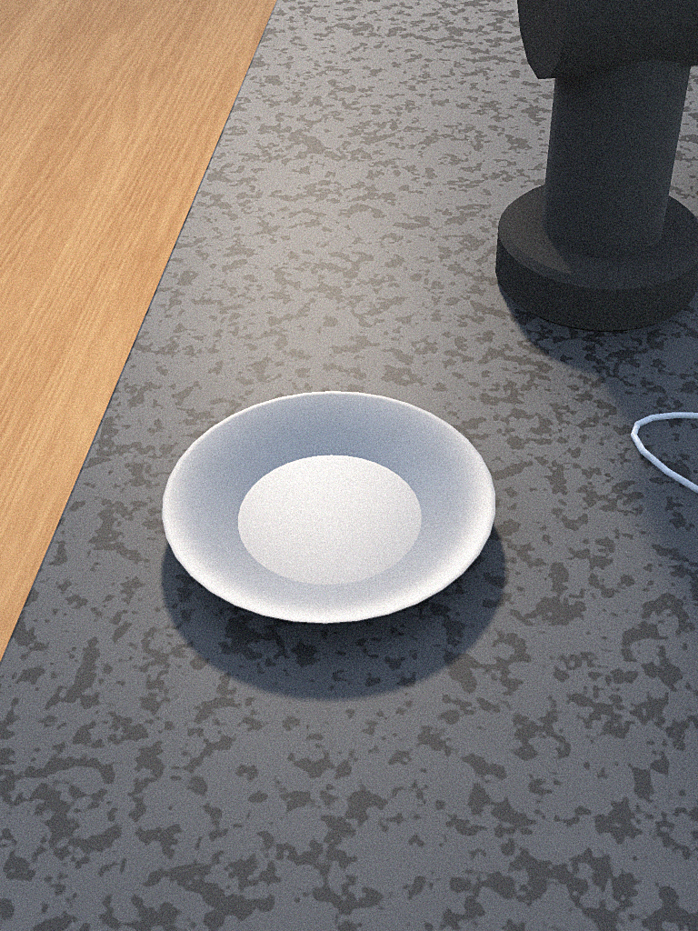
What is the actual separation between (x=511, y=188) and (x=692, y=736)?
1.413ft

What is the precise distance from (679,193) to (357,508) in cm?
36.0

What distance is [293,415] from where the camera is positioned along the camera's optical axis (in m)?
0.615

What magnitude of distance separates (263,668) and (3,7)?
2.660m

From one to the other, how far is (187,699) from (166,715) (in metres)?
0.011

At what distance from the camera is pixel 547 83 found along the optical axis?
3.011 ft

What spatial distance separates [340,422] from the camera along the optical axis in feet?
2.014

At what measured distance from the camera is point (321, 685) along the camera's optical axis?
0.508 m

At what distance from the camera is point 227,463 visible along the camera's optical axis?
23.37 inches

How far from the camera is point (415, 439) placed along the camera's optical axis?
60.2 cm

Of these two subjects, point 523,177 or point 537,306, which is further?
point 523,177

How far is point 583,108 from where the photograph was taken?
24.70 inches

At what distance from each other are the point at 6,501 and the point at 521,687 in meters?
1.202

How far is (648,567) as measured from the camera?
553 millimetres

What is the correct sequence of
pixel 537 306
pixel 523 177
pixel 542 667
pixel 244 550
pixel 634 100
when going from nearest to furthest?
pixel 542 667 < pixel 244 550 < pixel 634 100 < pixel 537 306 < pixel 523 177

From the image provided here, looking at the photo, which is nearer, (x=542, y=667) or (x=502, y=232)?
(x=542, y=667)

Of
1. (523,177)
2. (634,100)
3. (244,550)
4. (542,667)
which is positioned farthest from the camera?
(523,177)

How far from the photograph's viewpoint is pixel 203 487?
579 mm

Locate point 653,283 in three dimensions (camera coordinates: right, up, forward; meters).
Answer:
(0.165, 0.098, 0.664)

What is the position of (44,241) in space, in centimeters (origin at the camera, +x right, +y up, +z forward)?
(-51.0, 37.5, 205.7)

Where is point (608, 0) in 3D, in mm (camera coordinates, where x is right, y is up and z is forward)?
(120, 215, 568)

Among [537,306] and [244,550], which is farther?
[537,306]

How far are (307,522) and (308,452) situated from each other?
0.048m
